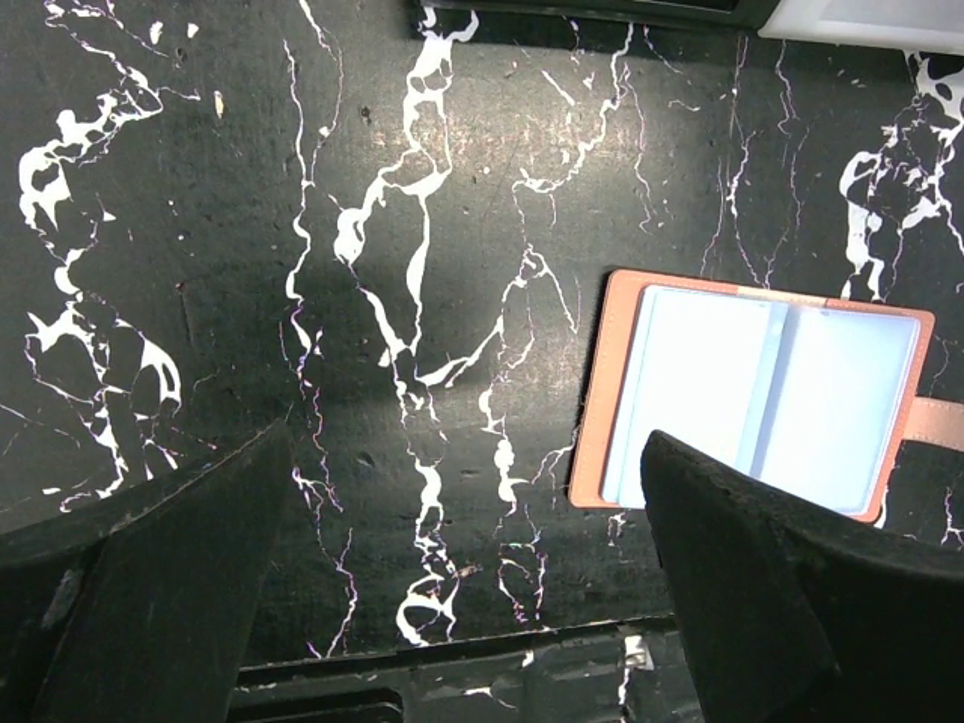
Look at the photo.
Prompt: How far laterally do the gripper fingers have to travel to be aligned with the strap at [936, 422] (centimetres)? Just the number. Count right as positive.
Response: 22.2

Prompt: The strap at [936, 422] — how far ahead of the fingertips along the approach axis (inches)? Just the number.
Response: 3.1

